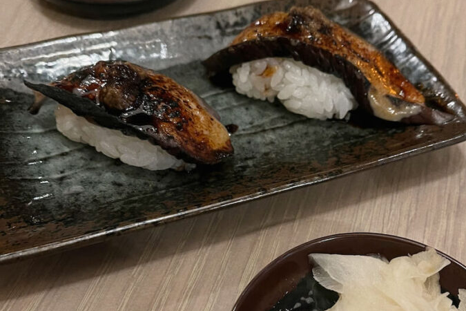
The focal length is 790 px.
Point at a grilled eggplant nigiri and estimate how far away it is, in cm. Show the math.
Position in the image: (328, 60)
Edges: (241, 32), (449, 115)
Size in the image = √((449 - 241)² + (115 - 32)²) = 224 px
Real size ≈ 8.9 cm
Depth = focal length × real size / size in the image = 790 × 8.9 / 224 = 31.4 cm
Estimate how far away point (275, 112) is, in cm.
31.9
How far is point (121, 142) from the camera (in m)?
0.289
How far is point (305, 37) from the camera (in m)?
0.313
